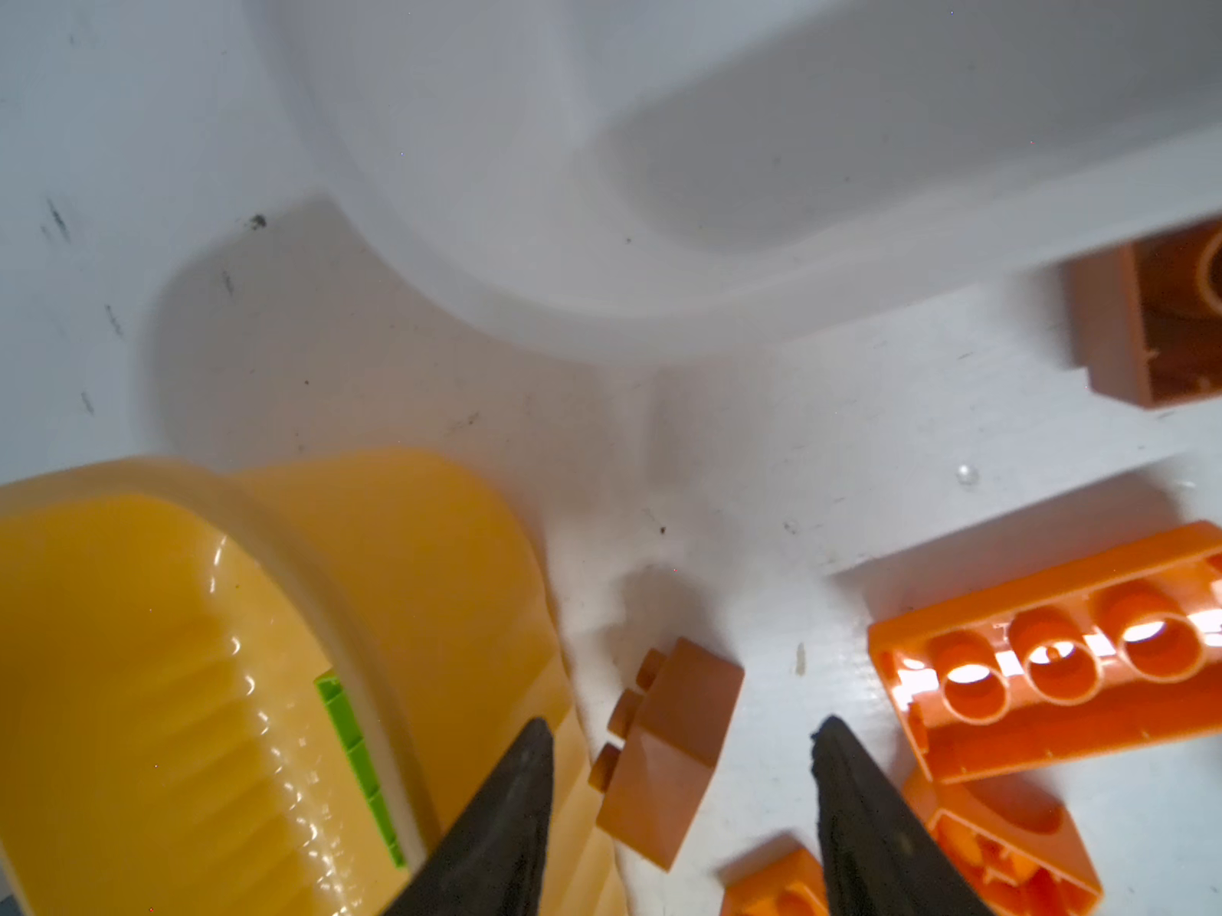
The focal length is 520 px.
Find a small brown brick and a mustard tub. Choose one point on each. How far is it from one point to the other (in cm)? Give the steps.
Small brown brick: pixel (669, 756), depth ≈ 11.0 cm
Mustard tub: pixel (149, 675), depth ≈ 17.3 cm
Offset in the image plane ≈ 17.6 cm
Depth offset = 17.3 - 11.0 = 6.3 cm
Distance = √(offset in the image plane² + depth offset²) = √(17.6² + 6.3²) = 18.7 cm
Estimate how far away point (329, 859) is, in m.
0.21
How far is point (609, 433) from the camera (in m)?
0.13
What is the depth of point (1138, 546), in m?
0.10
